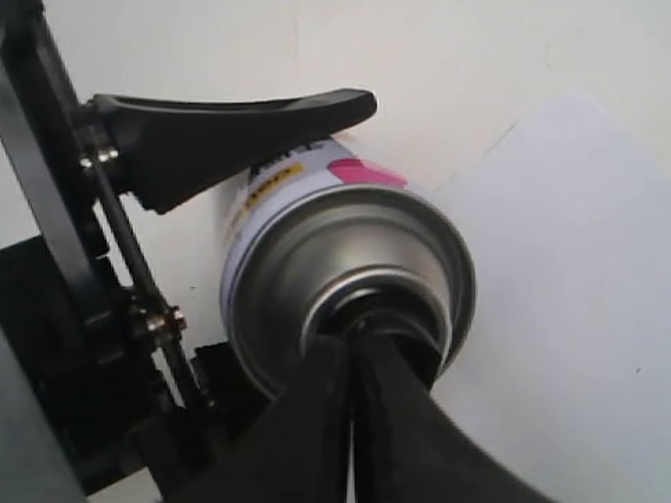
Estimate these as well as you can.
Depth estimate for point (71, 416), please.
18.4 centimetres, roughly.
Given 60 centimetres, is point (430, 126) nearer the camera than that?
yes
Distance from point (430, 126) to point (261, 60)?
Estimated: 14.2 centimetres.
